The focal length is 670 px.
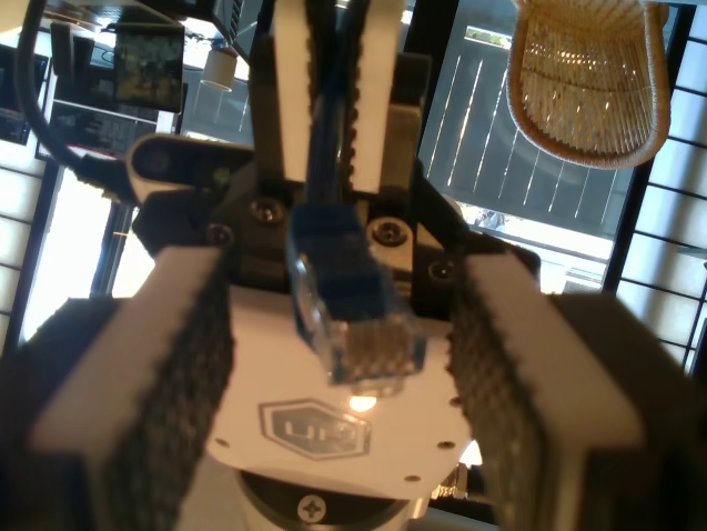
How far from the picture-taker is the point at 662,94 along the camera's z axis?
2001mm

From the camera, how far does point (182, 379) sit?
0.286 ft

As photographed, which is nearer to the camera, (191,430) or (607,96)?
(191,430)

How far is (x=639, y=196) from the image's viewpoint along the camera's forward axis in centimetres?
226.9

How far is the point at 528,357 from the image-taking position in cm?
8.2

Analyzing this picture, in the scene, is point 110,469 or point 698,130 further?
point 698,130

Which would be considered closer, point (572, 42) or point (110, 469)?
point (110, 469)

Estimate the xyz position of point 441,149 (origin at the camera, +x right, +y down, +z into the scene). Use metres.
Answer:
(0.375, -0.495, 2.893)

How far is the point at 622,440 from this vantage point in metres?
0.069

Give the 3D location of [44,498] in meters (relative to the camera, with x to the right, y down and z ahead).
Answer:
(-0.029, 0.022, 0.065)

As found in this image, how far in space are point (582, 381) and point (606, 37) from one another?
2.307m

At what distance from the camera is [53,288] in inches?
114.11

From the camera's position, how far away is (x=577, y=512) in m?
0.063

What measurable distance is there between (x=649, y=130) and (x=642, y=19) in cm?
32.8

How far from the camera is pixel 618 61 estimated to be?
2.135 m

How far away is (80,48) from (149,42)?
0.420 meters
